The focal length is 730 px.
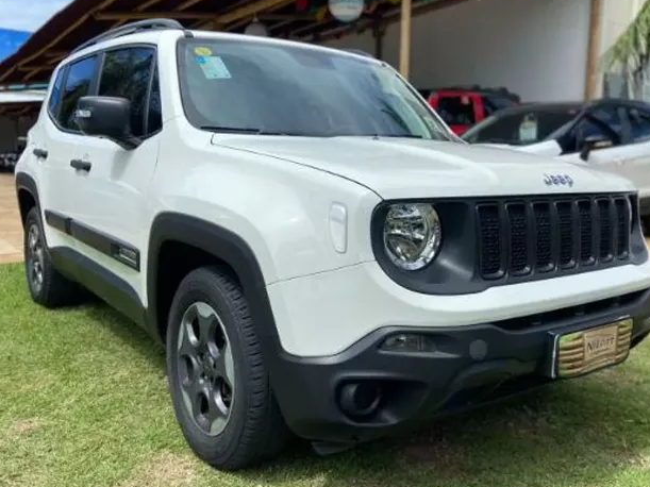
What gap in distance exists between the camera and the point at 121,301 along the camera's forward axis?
12.3ft

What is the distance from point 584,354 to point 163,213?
1.79 meters

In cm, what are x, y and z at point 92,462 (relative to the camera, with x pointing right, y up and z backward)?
(-94, -89, -297)

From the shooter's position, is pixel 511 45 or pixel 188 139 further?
pixel 511 45

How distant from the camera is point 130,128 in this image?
11.6ft

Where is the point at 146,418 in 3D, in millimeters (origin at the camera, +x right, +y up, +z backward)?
(-830, -815, -3401)

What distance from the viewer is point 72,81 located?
4864 millimetres

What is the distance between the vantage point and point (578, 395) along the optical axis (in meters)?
3.76

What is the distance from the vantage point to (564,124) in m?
8.49

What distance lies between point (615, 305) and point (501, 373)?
734mm

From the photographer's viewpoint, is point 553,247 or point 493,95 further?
point 493,95

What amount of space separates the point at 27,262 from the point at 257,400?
3.76m

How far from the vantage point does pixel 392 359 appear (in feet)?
7.54

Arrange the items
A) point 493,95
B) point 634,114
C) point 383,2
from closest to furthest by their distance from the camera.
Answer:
point 634,114 < point 493,95 < point 383,2

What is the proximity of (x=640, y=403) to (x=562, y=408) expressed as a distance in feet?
1.51

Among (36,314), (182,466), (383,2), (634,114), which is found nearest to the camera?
(182,466)

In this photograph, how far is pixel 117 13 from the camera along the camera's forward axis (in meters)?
14.5

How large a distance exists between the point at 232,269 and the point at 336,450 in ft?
2.55

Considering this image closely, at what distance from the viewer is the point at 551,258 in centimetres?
267

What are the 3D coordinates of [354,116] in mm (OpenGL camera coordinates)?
(148, 629, -3599)

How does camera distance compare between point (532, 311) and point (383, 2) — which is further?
point (383, 2)

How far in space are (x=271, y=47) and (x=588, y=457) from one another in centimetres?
250

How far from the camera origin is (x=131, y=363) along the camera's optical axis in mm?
4174
